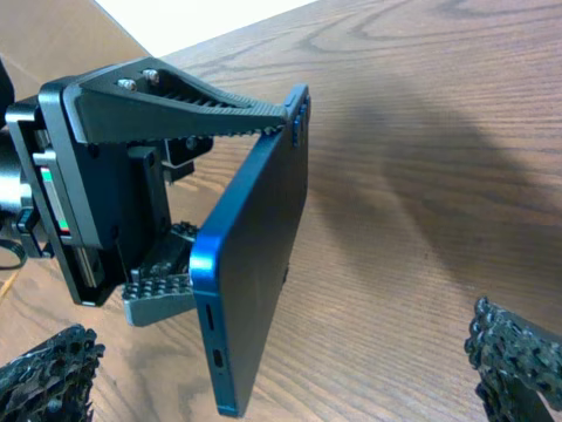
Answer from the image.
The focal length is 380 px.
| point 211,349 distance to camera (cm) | 10 |
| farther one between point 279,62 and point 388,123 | point 279,62 |
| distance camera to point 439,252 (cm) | 29 |
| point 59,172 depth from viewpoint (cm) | 14 |
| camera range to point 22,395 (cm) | 7 |
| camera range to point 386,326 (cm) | 28 |
